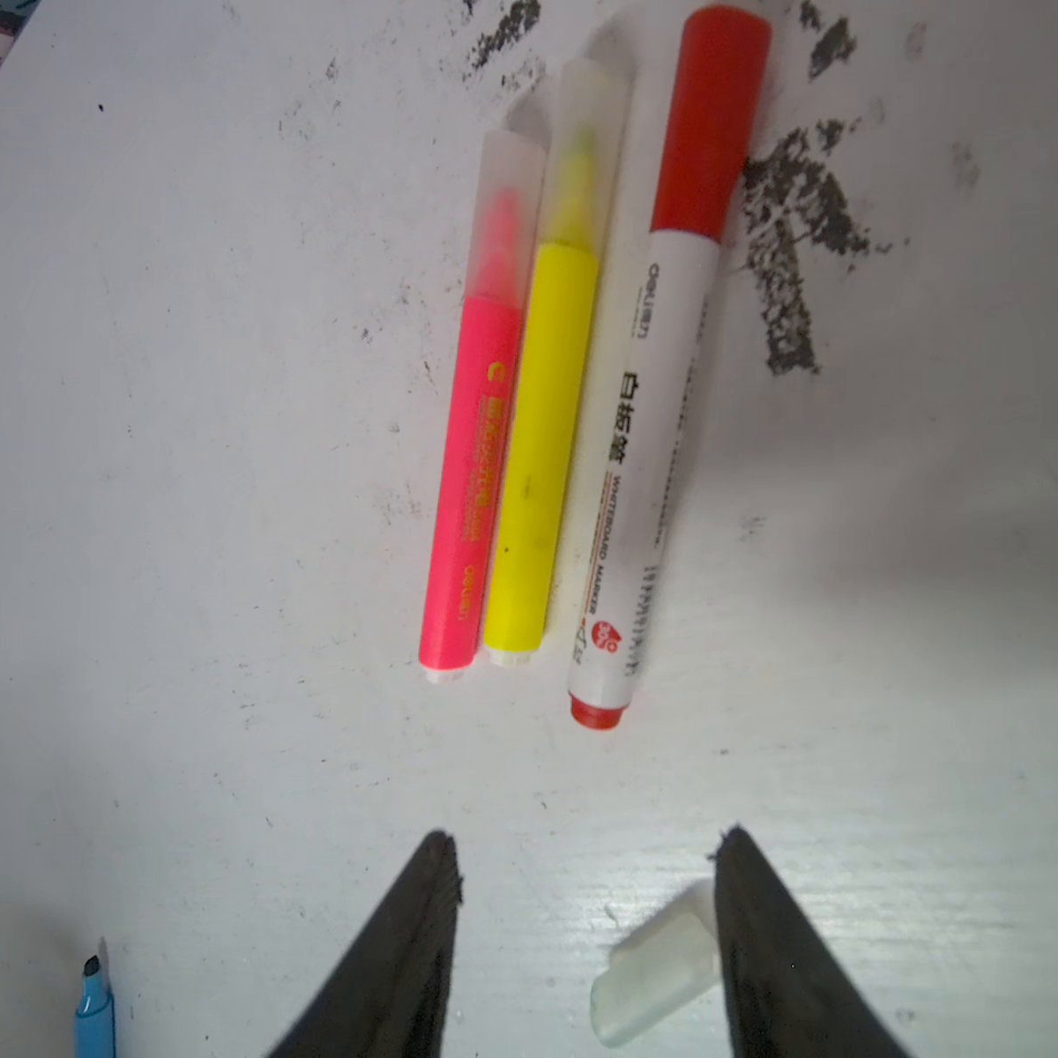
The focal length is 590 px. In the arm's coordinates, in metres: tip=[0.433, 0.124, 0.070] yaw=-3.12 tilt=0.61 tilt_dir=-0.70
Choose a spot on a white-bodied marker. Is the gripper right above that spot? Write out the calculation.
White-bodied marker: at (637, 457)
Going straight down, the gripper lands at: (697, 728)
Gap right in the picture ≈ -0.010 m
Gap up in the picture ≈ 0.062 m
Picture right, in the arm's axes = (cos(yaw), sin(yaw)) = (cos(-3.12), sin(-3.12)) = (-1.000, -0.022)
Picture up, in the arm's axes = (-sin(yaw), cos(yaw)) = (0.022, -1.000)
Move = gap right × picture right + gap up × picture up = -0.010 × (-1.000, -0.022) + 0.062 × (0.022, -1.000) = (0.011, -0.062) m
New position = tip + move = (0.433, 0.124) + (0.011, -0.062) = (0.444, 0.062) m
Length of the move = √(0.011² + (-0.062)²) = 0.063 m
Lined up (within 0.02 m)? 0.063 ≥ 0.02, so no
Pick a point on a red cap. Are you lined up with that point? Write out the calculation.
Red cap: at (707, 121)
Going straight down, the gripper lands at: (697, 728)
Gap right in the picture ≈ 0.006 m
Gap up in the picture ≈ 0.124 m
Picture right, in the arm's axes = (cos(yaw), sin(yaw)) = (cos(-3.12), sin(-3.12)) = (-1.000, -0.022)
Picture up, in the arm's axes = (-sin(yaw), cos(yaw)) = (0.022, -1.000)
Move = gap right × picture right + gap up × picture up = 0.006 × (-1.000, -0.022) + 0.124 × (0.022, -1.000) = (-0.003, -0.124) m
New position = tip + move = (0.433, 0.124) + (-0.003, -0.124) = (0.430, 0.000) m
Length of the move = √((-0.003)² + (-0.124)²) = 0.124 m
Lined up (within 0.02 m)? 0.124 ≥ 0.02, so no
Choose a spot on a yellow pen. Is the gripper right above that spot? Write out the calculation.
Yellow pen: at (540, 440)
Going straight down, the gripper lands at: (697, 728)
Gap right in the picture ≈ -0.036 m
Gap up in the picture ≈ 0.066 m
Picture right, in the arm's axes = (cos(yaw), sin(yaw)) = (cos(-3.12), sin(-3.12)) = (-1.000, -0.022)
Picture up, in the arm's axes = (-sin(yaw), cos(yaw)) = (0.022, -1.000)
Move = gap right × picture right + gap up × picture up = -0.036 × (-1.000, -0.022) + 0.066 × (0.022, -1.000) = (0.037, -0.065) m
New position = tip + move = (0.433, 0.124) + (0.037, -0.065) = (0.470, 0.059) m
Length of the move = √(0.037² + (-0.065)²) = 0.075 m
Lined up (within 0.02 m)? 0.075 ≥ 0.02, so no
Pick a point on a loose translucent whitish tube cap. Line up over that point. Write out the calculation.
Loose translucent whitish tube cap: at (659, 965)
Going straight down, the gripper lands at: (697, 728)
Gap right in the picture ≈ -0.008 m
Gap up in the picture ≈ -0.058 m
Picture right, in the arm's axes = (cos(yaw), sin(yaw)) = (cos(-3.12), sin(-3.12)) = (-1.000, -0.022)
Picture up, in the arm's axes = (-sin(yaw), cos(yaw)) = (0.022, -1.000)
Move = gap right × picture right + gap up × picture up = -0.008 × (-1.000, -0.022) + (-0.058) × (0.022, -1.000) = (0.007, 0.058) m
New position = tip + move = (0.433, 0.124) + (0.007, 0.058) = (0.440, 0.182) m
Length of the move = √(0.007² + 0.058²) = 0.058 m
Already lined up (within 0.02 m)? 0.058 ≥ 0.02, so no
